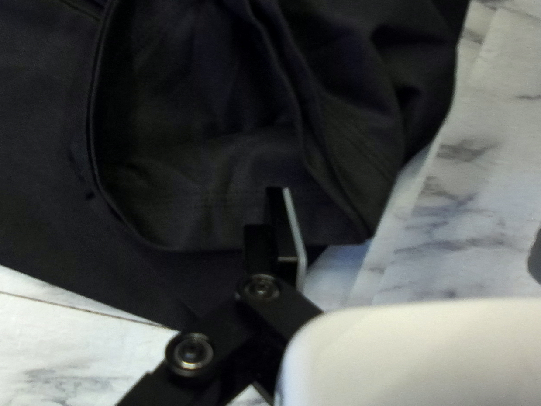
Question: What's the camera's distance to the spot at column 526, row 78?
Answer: Approximately 248 mm

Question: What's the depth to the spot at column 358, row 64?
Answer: Approximately 202 mm

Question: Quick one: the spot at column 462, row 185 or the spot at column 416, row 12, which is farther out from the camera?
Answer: The spot at column 462, row 185

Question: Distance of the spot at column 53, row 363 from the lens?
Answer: Approximately 239 mm

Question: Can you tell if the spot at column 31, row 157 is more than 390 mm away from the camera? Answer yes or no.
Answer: No

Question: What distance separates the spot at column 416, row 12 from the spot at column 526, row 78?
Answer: Approximately 82 mm

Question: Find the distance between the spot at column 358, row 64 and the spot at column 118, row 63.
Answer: Approximately 105 mm

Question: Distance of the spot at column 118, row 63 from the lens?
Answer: Approximately 195 mm

